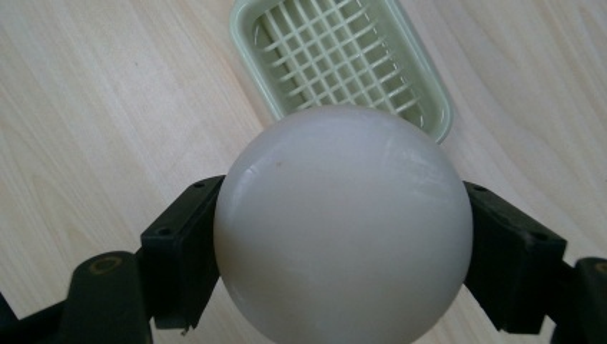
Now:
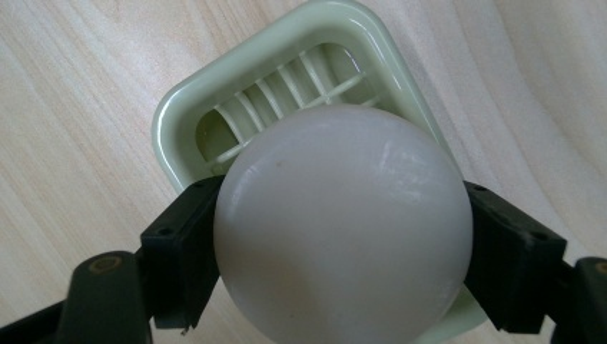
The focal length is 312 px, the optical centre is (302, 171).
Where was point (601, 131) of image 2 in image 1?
[511, 35]
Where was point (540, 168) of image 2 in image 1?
[475, 61]
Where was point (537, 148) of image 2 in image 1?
[472, 47]
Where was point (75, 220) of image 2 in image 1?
[153, 109]
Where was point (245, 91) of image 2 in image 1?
[284, 2]
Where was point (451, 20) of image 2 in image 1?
out of view
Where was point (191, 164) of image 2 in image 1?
[249, 41]
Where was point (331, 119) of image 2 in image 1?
moved
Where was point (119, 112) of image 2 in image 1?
[192, 30]
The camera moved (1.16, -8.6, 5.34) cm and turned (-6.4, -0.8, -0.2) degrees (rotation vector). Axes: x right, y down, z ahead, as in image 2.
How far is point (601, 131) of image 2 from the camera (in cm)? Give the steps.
Same point in image 1: (511, 35)
Lens distortion: small
With the camera's turn undone = (511, 35) rotated by (6.4, 0.8, 0.2) degrees = (530, -10)
Shift in y = -10 - 131 = -141 px
Pixels from centre = -10 - 171 = -181 px
Depth = (focal length × move down - pixels from centre × move ahead) / shift = (312 × (-8.6) - (-181) × 5.34) / (-141) = (-2683.2 - (-966.54)) / (-141) = -1716.66 / (-141) = 12.2 cm
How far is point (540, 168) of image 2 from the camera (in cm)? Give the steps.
Same point in image 1: (475, 61)
Lens distortion: small
With the camera's turn undone = (475, 61) rotated by (6.4, 0.8, 0.2) degrees = (490, 20)
Shift in y = 20 - 168 = -148 px
Pixels from centre = 20 - 171 = -151 px
Depth = (focal length × move down - pixels from centre × move ahead) / shift = (312 × (-8.6) - (-151) × 5.34) / (-148) = (-2683.2 - (-806.34)) / (-148) = -1876.86 / (-148) = 12.7 cm
